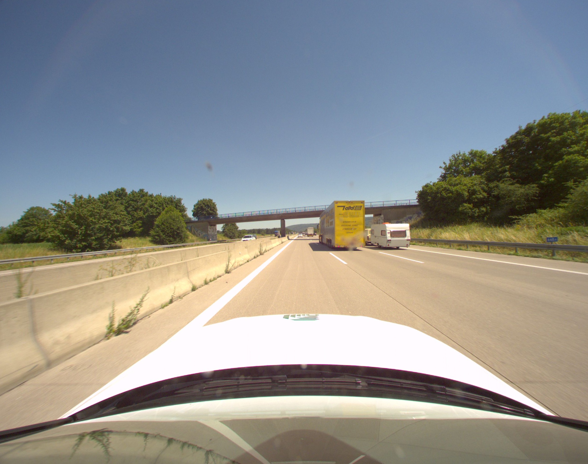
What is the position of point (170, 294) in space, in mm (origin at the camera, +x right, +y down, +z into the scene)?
(-2938, 1446, 5072)

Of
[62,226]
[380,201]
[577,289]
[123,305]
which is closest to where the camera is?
[123,305]

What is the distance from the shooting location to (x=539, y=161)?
28.4 m

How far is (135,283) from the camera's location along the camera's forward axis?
424cm

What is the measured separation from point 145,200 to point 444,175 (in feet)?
249

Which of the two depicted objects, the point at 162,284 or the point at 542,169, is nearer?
the point at 162,284

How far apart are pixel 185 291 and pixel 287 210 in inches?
1813

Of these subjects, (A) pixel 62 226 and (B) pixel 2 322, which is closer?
(B) pixel 2 322

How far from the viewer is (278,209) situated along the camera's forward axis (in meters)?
52.0

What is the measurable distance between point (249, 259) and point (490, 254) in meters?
14.9

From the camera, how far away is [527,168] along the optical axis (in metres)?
29.3

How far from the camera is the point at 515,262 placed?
9970 millimetres

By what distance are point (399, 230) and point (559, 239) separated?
9.21 m

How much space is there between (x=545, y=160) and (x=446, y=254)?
28.7 meters

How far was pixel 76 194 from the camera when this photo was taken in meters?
28.4

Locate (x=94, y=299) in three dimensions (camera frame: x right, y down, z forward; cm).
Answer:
(-312, 104, 337)

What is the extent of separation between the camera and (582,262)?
9981mm

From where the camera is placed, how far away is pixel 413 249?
17878 mm

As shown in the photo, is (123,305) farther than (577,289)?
No

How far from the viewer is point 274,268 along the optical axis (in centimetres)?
960

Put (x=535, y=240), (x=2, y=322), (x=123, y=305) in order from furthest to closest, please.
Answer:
(x=535, y=240)
(x=123, y=305)
(x=2, y=322)

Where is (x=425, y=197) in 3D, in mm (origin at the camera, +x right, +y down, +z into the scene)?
(20585, -5300, 35720)

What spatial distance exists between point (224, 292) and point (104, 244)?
37034 millimetres
